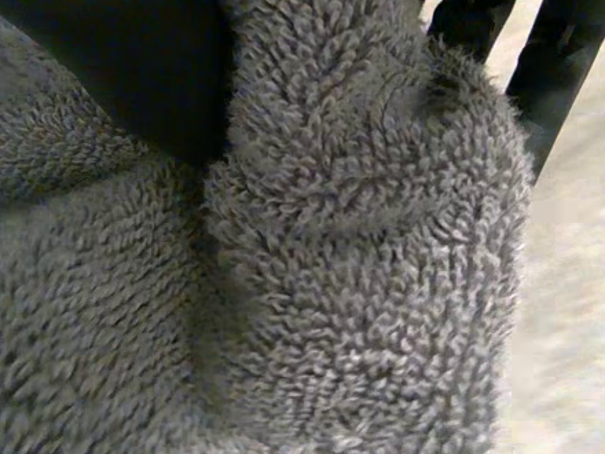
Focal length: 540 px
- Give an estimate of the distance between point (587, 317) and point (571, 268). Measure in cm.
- about 4.9 cm
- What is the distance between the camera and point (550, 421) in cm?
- about 52.3 cm
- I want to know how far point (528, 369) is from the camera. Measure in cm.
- about 54.2 cm
